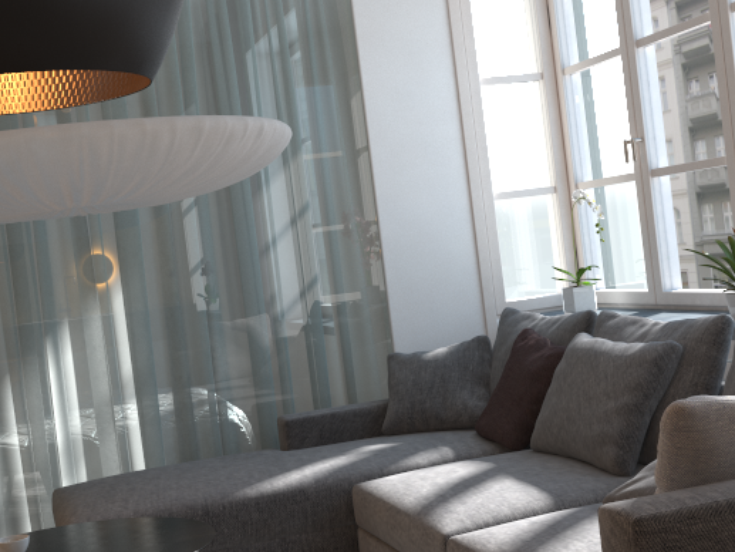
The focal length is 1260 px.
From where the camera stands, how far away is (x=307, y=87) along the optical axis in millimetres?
5549

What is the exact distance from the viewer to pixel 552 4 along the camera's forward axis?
229 inches

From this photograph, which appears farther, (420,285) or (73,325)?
(420,285)

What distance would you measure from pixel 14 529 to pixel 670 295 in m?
2.86

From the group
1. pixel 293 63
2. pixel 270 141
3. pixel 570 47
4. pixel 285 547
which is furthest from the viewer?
pixel 570 47

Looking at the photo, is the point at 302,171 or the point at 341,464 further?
the point at 302,171

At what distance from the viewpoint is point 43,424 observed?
17.1 feet

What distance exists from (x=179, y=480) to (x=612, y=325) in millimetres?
1668

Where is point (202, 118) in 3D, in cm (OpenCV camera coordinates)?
(-47, -45, 360)

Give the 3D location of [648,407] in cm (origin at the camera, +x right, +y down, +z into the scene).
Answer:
(85, 40, 383)

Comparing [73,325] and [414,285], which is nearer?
[73,325]

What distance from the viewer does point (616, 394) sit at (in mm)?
3906

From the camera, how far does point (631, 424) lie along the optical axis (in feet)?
12.5

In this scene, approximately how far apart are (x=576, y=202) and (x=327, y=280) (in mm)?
1231

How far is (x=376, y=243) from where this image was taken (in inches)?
222

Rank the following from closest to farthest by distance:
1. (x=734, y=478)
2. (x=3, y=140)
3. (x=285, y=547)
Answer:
(x=734, y=478)
(x=3, y=140)
(x=285, y=547)

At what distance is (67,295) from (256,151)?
1.71 metres

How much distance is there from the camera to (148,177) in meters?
3.67

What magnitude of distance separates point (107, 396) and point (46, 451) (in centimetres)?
34

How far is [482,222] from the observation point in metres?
5.76

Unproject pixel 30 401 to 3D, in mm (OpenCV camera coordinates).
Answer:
(-1400, 523, 5200)

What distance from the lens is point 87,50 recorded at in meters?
1.12

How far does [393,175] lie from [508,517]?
2.41m
